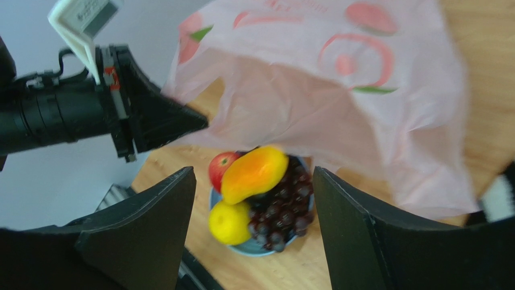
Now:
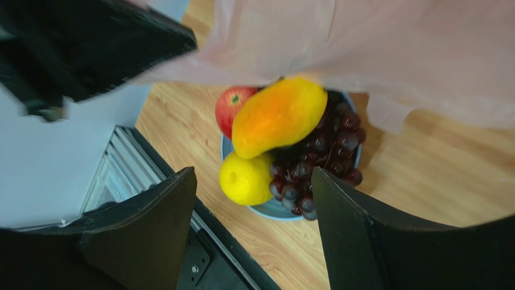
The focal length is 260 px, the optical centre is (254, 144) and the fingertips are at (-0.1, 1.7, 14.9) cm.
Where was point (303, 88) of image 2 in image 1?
[272, 153]
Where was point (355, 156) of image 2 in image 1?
[308, 203]
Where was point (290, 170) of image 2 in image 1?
[263, 213]
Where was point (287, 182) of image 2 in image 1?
[261, 222]
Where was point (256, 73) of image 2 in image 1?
[242, 143]
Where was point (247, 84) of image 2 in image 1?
[236, 150]
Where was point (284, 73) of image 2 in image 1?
[260, 144]
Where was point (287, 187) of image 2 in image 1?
[261, 224]
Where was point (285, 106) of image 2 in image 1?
[260, 164]
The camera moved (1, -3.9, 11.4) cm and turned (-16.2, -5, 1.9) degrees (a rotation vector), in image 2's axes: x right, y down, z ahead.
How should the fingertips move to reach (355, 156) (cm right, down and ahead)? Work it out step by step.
Match in image 1: (308, 203)
Lens distortion: small
With the camera's turn undone = (308, 203) rotated by (16.2, 5, -1.9) degrees = (332, 127)
Shift in y = 127 - 156 = -29 px
Pixels from centre = 127 - 144 = -17 px
Depth = (focal length * move down - pixels from centre * move ahead) / shift = (260 * (-3.9) - (-17) * 11.4) / (-29) = (-1014 - (-193.8)) / (-29) = -820.2 / (-29) = 28.3 cm
Right of the camera = (x - centre x) * depth / focal length = (355 - 254) * 28.3 / 260 = 11.0 cm
Down from the camera = (y - centre y) * depth / focal length = (156 - 144) * 28.3 / 260 = 1.3 cm
From the fingertips = (right, down, depth) - fingertips = (11.0, 1.3, 28.3) - (-0.1, 1.7, 14.9) = (11.1, -0.4, 13.4) cm
Between the fingers? no
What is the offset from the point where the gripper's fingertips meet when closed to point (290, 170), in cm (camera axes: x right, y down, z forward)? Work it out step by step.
Match in image 1: (263, 213)
Lens distortion: small
With the camera's turn undone = (263, 213) rotated by (16.2, 5, -1.9) degrees = (286, 137)
Shift in y = 137 - 170 = -33 px
Pixels from centre = 137 - 144 = -7 px
Depth = (focal length * move down - pixels from centre * move ahead) / shift = (260 * (-3.9) - (-7) * 11.4) / (-33) = (-1014 - (-79.8)) / (-33) = -934.2 / (-33) = 28.3 cm
Right of the camera = (x - centre x) * depth / focal length = (290 - 254) * 28.3 / 260 = 3.9 cm
Down from the camera = (y - centre y) * depth / focal length = (170 - 144) * 28.3 / 260 = 2.8 cm
From the fingertips = (right, down, depth) - fingertips = (3.9, 2.8, 28.3) - (-0.1, 1.7, 14.9) = (4.0, 1.1, 13.4) cm
Between the fingers? no
